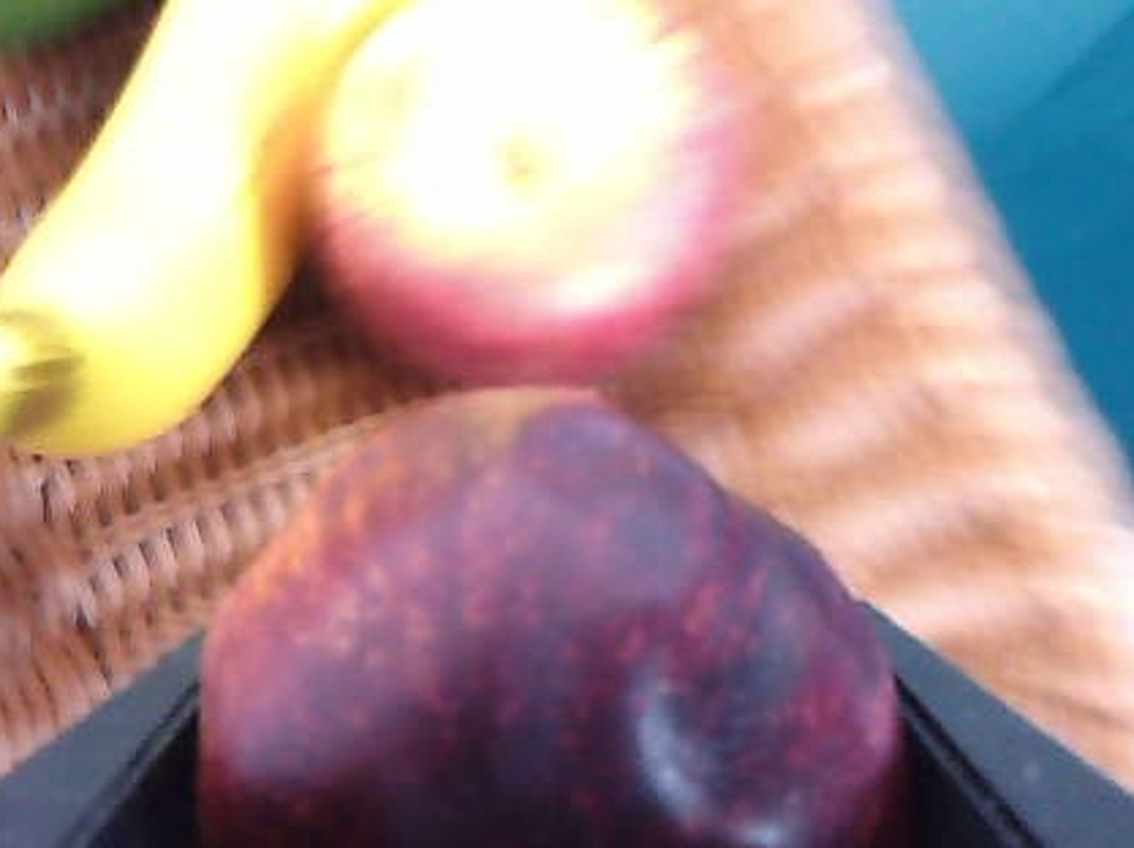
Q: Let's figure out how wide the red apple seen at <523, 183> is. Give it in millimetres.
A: approximately 68 millimeters
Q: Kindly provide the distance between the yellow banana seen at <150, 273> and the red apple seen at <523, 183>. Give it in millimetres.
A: approximately 58 millimeters
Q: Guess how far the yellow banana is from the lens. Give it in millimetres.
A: approximately 188 millimeters
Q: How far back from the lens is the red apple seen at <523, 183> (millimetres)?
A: approximately 189 millimeters
